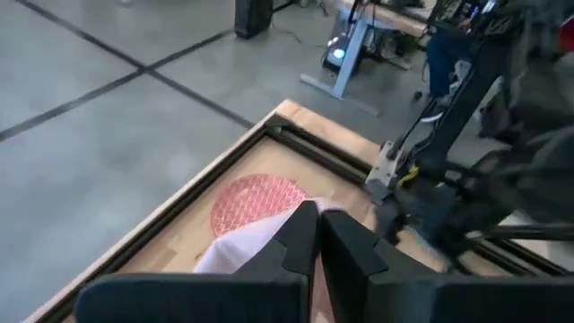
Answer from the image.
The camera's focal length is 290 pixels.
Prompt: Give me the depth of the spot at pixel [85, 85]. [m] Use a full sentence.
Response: In this image, the depth of the spot at pixel [85, 85] is roughly 2.009 meters.

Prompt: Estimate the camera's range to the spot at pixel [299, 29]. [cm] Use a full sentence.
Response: Seen from the camera, the spot at pixel [299, 29] lies at a depth of 333.9 centimeters.

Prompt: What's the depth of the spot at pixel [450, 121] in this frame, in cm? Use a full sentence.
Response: The range from the camera to the spot at pixel [450, 121] is 53.1 centimeters.

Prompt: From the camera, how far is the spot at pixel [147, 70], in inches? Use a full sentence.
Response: In this image, the depth of the spot at pixel [147, 70] is roughly 89.3 inches.

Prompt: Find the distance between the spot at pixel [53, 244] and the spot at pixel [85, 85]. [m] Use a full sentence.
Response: The actual distance between the spot at pixel [53, 244] and the spot at pixel [85, 85] is close to 1.247 meters.

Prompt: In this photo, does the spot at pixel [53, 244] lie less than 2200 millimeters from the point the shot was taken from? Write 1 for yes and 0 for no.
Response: 1

